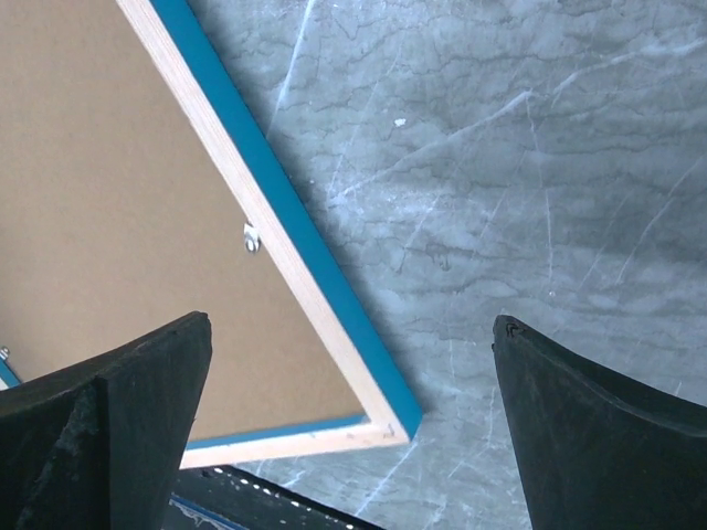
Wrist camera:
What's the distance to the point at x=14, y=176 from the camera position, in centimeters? 27.3 cm
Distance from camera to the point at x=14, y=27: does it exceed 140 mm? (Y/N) Y
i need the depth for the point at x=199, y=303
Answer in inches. 10.1 in
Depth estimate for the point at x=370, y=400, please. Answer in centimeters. 22.3 cm
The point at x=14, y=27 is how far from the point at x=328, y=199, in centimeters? 17.1 cm
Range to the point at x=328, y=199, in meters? 0.208 m
